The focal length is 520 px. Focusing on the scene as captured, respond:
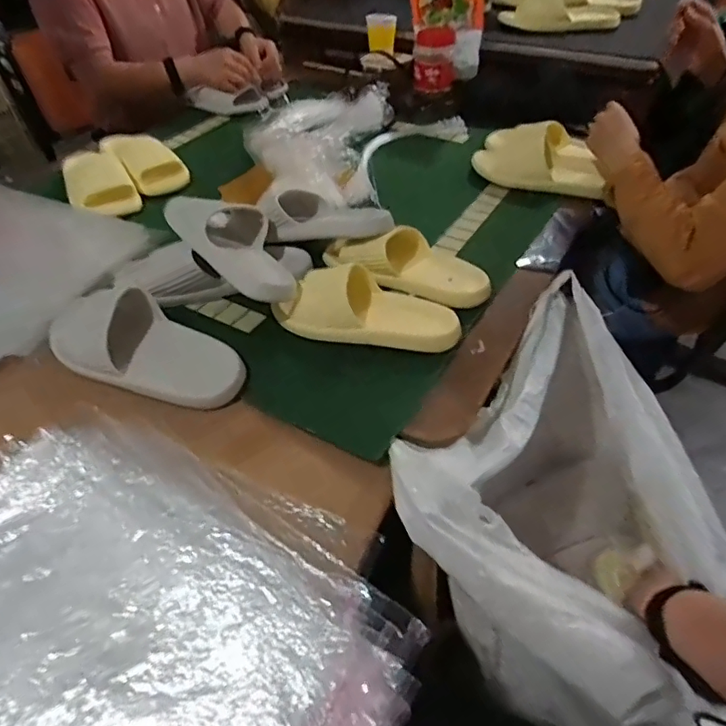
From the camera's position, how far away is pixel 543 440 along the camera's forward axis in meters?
0.823

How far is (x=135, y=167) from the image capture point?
0.947m

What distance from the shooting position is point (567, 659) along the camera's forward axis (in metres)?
0.478

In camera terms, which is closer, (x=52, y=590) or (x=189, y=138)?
(x=52, y=590)

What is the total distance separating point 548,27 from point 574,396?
101.1 cm

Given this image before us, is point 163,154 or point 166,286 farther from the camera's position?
point 163,154

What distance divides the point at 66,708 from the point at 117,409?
11.78 inches

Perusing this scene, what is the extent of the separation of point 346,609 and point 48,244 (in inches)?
28.59

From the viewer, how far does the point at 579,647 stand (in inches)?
18.68

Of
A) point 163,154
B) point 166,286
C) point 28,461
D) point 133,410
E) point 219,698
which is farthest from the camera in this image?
point 163,154

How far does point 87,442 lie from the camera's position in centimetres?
53.0

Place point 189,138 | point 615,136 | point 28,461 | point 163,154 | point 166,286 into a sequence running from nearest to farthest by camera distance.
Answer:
point 28,461, point 166,286, point 615,136, point 163,154, point 189,138

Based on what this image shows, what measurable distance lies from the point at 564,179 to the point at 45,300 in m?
0.876

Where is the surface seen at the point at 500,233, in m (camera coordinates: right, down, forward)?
(0.208, -0.197, 0.790)

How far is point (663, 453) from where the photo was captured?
62.6cm

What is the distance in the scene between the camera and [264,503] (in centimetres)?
50.4

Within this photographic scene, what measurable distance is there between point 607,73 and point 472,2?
0.343 metres

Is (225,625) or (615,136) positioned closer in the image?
(225,625)

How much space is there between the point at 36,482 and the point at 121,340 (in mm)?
189

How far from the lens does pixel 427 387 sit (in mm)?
612

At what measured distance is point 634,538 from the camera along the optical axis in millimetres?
790

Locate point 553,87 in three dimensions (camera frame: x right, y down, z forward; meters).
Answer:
(0.443, -0.642, 1.214)

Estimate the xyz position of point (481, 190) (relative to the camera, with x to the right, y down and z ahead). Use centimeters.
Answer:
(21.5, -31.5, 95.0)
